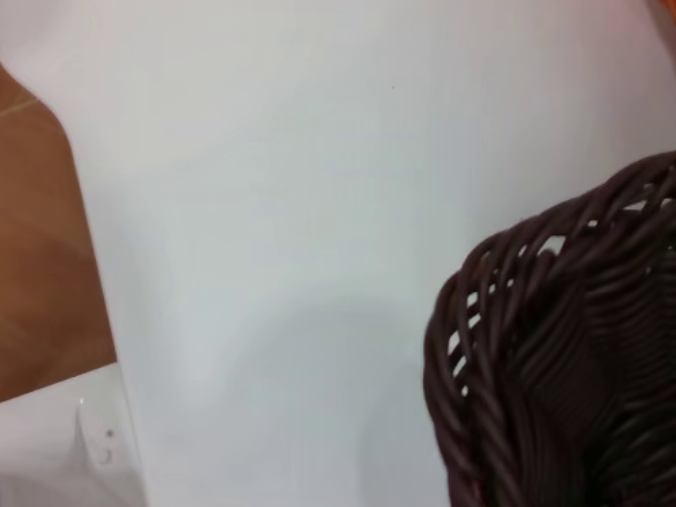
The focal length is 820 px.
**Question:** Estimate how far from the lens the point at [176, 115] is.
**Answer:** 320 millimetres.

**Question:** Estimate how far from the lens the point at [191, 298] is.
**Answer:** 298 millimetres.

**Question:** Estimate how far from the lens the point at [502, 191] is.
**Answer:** 286 millimetres.

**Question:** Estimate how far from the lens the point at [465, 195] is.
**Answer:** 288 millimetres.

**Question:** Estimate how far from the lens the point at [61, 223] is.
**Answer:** 1201 millimetres.

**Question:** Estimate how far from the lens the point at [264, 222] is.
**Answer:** 300 millimetres.

